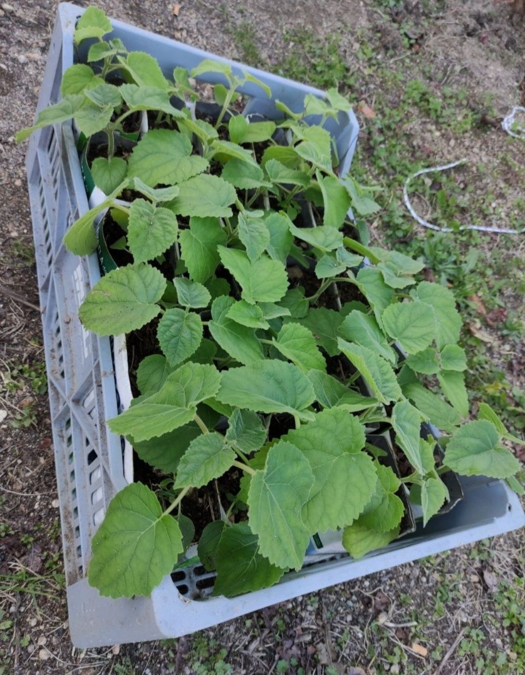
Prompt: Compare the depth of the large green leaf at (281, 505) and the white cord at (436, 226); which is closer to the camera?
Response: the large green leaf

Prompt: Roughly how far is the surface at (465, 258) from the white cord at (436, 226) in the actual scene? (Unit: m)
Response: 0.073 m

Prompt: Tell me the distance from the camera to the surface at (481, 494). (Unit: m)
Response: 0.745 m

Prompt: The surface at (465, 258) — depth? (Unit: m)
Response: 1.201 m

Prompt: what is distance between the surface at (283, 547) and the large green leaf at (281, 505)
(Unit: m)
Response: 0.034 m

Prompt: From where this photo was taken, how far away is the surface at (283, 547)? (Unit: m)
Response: 0.610 m

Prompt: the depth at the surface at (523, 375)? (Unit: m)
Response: 1.163 m

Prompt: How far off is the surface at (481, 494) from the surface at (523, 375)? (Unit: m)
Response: 0.470 m

